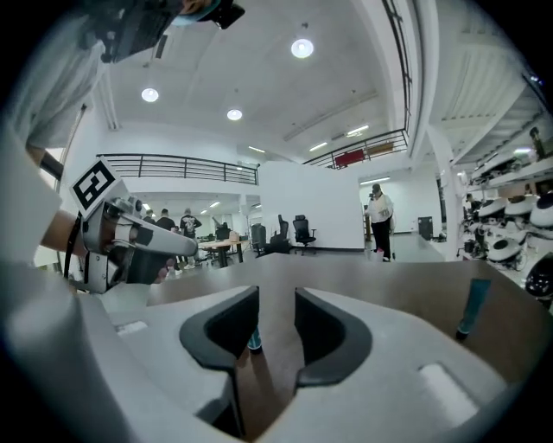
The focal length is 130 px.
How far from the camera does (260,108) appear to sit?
172.04 inches

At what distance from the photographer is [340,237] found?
3.420m

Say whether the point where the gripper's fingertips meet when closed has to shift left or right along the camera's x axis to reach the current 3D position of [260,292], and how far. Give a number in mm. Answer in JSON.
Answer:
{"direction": "left", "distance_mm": 54}

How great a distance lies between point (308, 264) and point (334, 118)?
756.3 centimetres

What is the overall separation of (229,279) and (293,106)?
21.848 ft

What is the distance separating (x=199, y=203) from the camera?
5795mm

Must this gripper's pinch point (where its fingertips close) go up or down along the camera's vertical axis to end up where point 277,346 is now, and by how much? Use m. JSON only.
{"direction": "down", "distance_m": 0.171}

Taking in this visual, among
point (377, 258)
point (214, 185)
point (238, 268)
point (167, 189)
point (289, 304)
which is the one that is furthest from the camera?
point (214, 185)

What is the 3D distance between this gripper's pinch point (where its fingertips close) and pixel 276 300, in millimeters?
299

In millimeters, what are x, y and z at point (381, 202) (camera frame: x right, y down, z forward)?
(1955, -437, 2087)

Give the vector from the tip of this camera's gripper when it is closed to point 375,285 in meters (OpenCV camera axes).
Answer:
(0.313, 0.137, 0.229)

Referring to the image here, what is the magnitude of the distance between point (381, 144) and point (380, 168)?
109.4cm

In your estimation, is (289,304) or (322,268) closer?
(289,304)

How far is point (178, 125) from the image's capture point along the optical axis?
3470mm

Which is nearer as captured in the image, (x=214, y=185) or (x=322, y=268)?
(x=322, y=268)

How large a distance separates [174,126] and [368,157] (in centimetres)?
726.7

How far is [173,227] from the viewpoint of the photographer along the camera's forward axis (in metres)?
2.626

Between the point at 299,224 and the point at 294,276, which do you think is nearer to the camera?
the point at 294,276

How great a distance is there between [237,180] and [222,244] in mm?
4115

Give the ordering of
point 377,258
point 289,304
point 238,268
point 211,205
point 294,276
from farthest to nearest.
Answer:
1. point 211,205
2. point 377,258
3. point 238,268
4. point 294,276
5. point 289,304

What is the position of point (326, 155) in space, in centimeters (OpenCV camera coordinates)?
(201.0, -293.9, 494.6)

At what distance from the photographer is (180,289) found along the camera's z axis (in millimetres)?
429

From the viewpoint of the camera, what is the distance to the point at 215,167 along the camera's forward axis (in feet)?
14.556

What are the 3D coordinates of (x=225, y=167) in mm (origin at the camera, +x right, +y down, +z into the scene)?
(-2134, -2339, 4843)

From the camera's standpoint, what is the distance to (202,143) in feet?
13.774

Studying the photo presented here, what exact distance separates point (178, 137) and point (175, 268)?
178.41 inches

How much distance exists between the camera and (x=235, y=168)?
5.222 metres
